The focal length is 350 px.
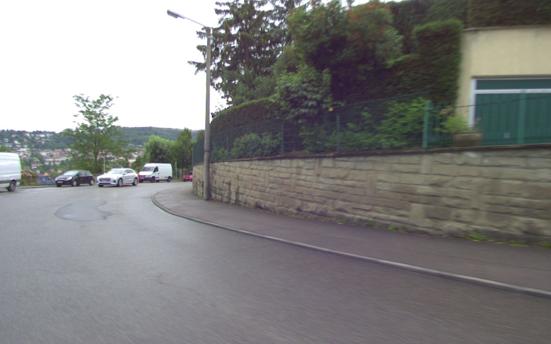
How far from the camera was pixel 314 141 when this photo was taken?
414 inches

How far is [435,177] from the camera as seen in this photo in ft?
25.2

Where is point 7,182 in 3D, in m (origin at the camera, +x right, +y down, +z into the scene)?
(-18.07, 0.68, 23.34)

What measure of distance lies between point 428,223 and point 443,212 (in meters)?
0.44

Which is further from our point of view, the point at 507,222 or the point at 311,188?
the point at 311,188

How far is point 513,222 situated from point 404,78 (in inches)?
161

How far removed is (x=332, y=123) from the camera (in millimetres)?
10766

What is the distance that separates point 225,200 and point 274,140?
12.9 feet

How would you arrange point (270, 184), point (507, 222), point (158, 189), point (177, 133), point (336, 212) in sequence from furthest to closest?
1. point (177, 133)
2. point (158, 189)
3. point (270, 184)
4. point (336, 212)
5. point (507, 222)

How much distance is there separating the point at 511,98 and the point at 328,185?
4670 millimetres

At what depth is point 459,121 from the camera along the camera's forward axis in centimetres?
762

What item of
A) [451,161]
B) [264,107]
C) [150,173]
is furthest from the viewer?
[150,173]

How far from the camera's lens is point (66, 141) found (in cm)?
4319

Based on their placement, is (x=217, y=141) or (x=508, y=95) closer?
(x=508, y=95)

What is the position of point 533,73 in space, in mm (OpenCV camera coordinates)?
(5726, -2133, 7991)

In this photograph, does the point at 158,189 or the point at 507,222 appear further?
the point at 158,189

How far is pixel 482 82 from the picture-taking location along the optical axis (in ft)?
27.1

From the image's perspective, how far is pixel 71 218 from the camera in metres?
10.5

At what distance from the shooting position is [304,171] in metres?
10.7

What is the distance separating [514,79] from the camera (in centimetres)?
806

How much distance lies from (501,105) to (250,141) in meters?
8.18

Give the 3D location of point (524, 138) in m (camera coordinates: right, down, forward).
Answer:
(4.64, -0.60, 6.71)

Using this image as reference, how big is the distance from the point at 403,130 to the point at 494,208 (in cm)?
272
